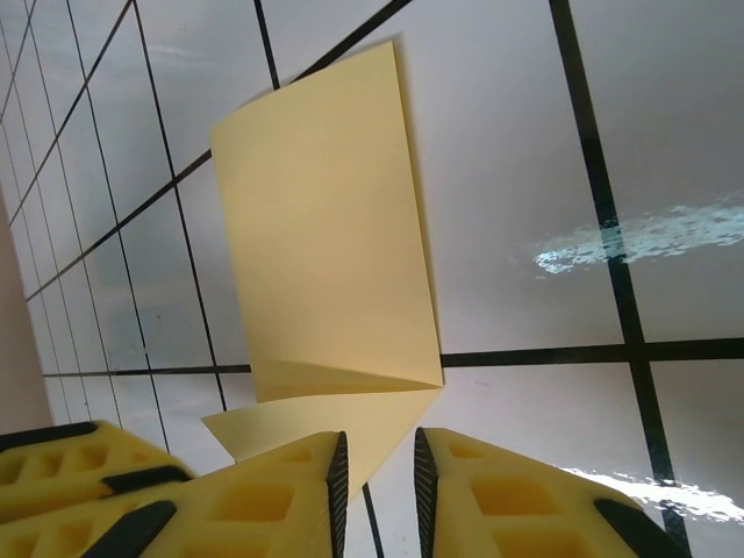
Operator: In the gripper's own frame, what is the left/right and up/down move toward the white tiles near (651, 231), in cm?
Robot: It's 5.4 cm to the right and 4.1 cm up.
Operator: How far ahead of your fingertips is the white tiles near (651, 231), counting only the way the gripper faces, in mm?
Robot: It's 19 mm.
